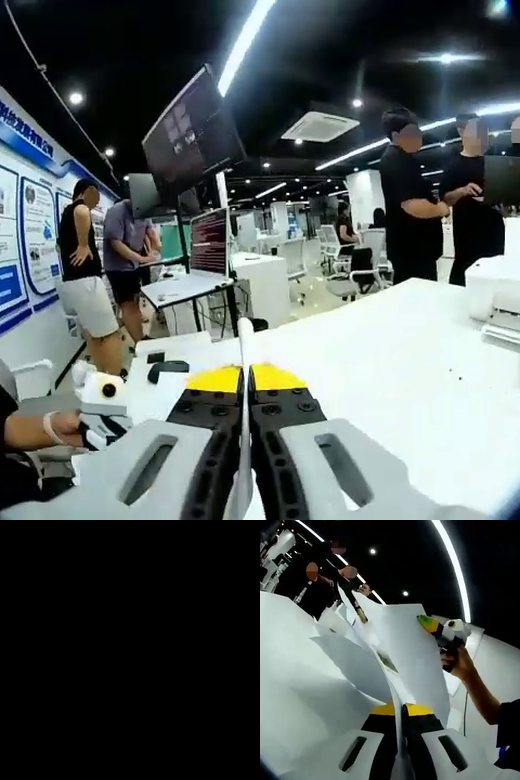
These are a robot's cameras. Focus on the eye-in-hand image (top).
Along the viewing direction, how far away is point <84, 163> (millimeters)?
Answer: 2500 millimetres
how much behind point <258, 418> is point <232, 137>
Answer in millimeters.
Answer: 524 millimetres
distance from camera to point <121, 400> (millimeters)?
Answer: 230 millimetres
